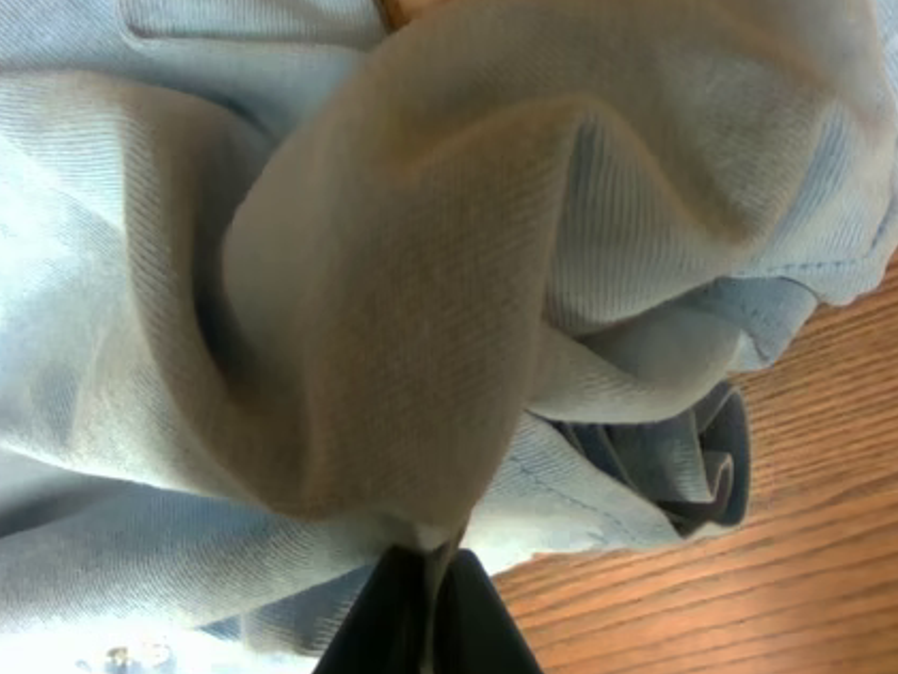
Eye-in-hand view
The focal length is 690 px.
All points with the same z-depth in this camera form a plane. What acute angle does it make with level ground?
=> 33 deg.
